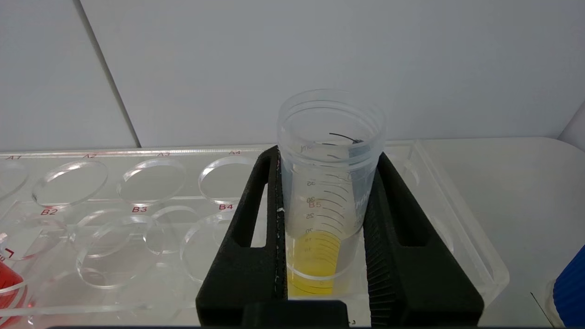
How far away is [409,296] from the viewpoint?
7.7 cm

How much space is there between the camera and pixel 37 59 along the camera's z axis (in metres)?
0.220

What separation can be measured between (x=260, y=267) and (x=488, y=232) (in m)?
0.181

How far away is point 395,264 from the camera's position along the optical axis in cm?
8.7

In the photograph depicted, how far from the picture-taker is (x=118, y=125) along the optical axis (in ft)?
0.850

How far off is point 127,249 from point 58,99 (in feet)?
0.488

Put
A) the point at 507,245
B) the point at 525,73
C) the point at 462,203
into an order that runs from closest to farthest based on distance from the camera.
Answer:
1. the point at 507,245
2. the point at 462,203
3. the point at 525,73

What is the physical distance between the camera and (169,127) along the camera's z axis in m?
0.262

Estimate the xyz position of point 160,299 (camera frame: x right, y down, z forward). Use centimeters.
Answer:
(-6.8, 7.0, 15.6)

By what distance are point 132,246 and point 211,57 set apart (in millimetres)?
140

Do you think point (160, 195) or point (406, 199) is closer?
point (406, 199)

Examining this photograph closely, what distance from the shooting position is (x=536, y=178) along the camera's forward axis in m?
0.242

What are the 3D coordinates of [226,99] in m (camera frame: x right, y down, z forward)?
(-0.054, -0.053, 0.248)

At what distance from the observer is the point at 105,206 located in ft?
0.671

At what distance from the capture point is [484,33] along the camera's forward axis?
22.3cm

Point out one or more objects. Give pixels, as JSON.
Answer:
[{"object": "yellow-pigment tube", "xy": [328, 191]}]

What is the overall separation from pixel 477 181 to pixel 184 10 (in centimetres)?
25.2

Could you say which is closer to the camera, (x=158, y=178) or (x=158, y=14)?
(x=158, y=14)
